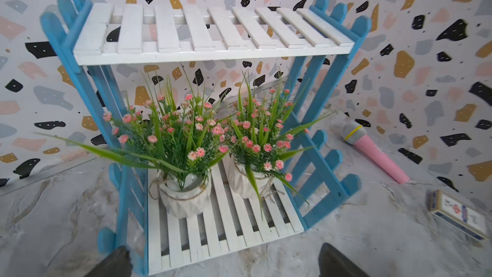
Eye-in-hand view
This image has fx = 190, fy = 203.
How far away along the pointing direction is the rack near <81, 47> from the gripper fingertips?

approximately 0.103 m

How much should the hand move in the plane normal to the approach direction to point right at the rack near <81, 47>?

0.113 m left, 0.089 m up

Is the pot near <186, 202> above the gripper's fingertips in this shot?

yes

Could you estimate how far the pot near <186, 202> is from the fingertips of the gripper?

approximately 0.201 m

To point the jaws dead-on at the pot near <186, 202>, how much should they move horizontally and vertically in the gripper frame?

0.058 m left, 0.110 m down

